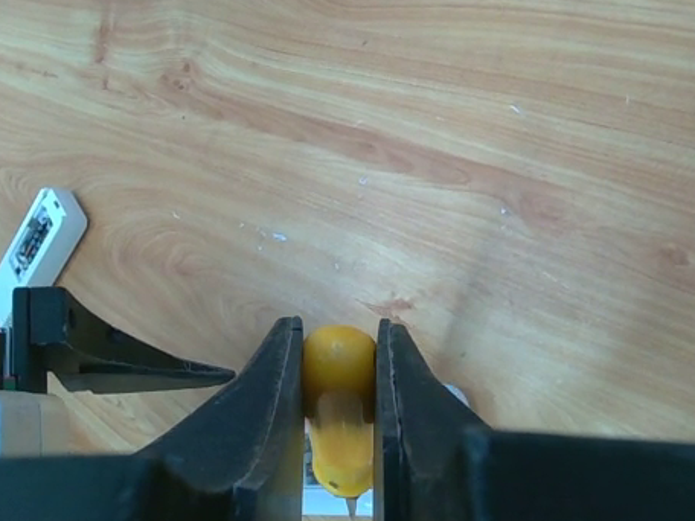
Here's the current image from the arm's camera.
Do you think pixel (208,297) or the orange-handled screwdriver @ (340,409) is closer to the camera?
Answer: The orange-handled screwdriver @ (340,409), it seems.
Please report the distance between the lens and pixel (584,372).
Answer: Maybe 23.6 cm.
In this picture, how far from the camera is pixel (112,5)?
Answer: 42.2 cm or so.
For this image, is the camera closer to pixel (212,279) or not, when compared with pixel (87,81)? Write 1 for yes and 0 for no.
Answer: 1
